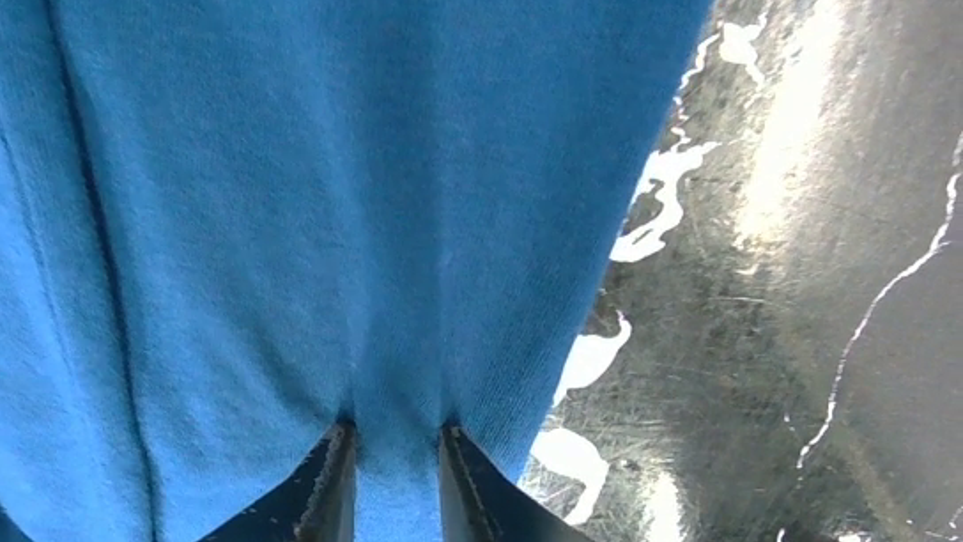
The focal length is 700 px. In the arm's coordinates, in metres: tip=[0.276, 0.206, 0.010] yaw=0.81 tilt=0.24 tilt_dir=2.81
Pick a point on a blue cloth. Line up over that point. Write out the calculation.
Blue cloth: pixel (193, 192)
Spot straight below the gripper: (395, 441)
Offset right in the image ≈ -0.033 m
Offset up in the image ≈ 0.057 m
Image right, in the arm's axes = (cos(yaw), sin(yaw)) = (cos(0.81), sin(0.81)) = (0.689, 0.724)
Image up, in the arm's axes = (-sin(yaw), cos(yaw)) = (-0.724, 0.689)
Move = offset right × image right + offset up × image up = -0.033 × (0.689, 0.724) + 0.057 × (-0.724, 0.689) = (-0.064, 0.015) m
Target = tip + move = (0.276, 0.206) + (-0.064, 0.015) = (0.212, 0.221) m
Distance to move = √((-0.064)² + 0.015²) = 0.066 m
Lined up before moving (within 0.02 m)? 0.066 ≥ 0.02, so no
